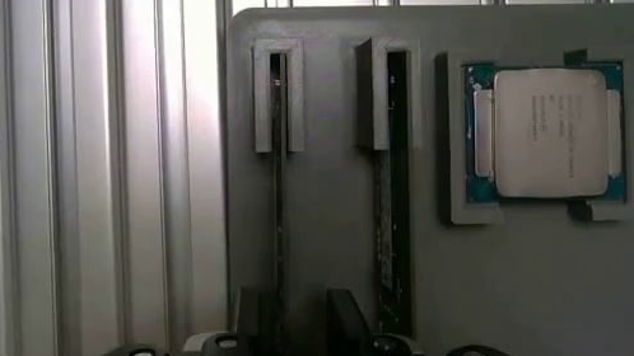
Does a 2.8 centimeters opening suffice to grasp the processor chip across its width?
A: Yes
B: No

B: No

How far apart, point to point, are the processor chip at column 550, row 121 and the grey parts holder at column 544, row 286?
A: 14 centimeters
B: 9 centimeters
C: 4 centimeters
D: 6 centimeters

D: 6 centimeters

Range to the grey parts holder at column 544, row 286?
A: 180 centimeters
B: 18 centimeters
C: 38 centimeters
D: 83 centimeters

B: 18 centimeters

